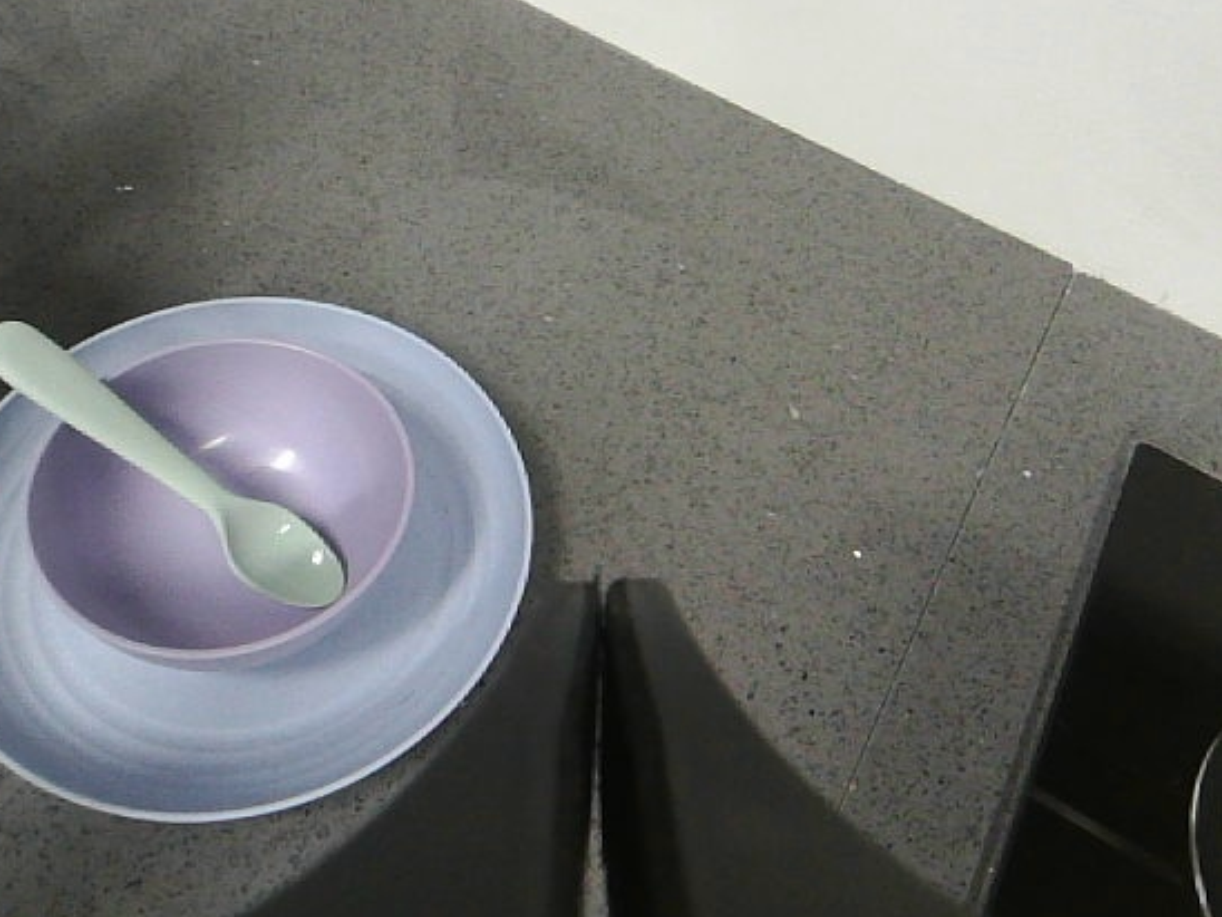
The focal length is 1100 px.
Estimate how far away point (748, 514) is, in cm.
48.8
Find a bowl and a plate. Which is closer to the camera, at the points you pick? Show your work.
Bowl: pixel (284, 422), depth: about 46.9 cm
Plate: pixel (125, 735), depth: about 38.3 cm
Depths: 38.3 < 46.9
Closer: plate
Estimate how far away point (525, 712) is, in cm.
8.8
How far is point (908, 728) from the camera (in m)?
0.437
